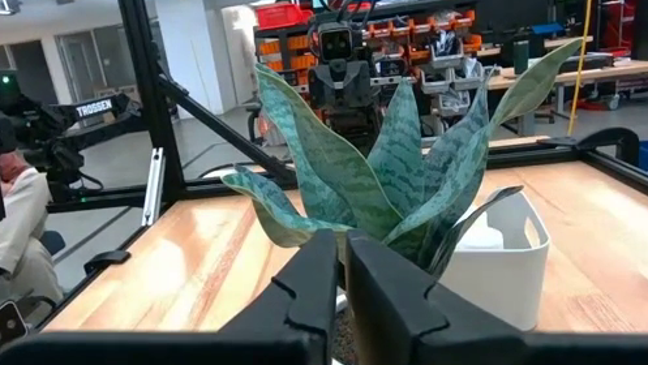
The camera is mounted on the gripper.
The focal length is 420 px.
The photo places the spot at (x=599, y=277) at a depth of 42.0 centimeters.
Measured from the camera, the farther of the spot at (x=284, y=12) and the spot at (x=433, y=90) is the spot at (x=284, y=12).
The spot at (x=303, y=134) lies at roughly 21.0 centimeters from the camera.
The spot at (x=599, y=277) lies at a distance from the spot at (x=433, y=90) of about 197.0 centimeters.
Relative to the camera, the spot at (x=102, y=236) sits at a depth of 284.5 centimeters.
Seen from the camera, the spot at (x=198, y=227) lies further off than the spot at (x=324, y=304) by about 59.6 centimeters.
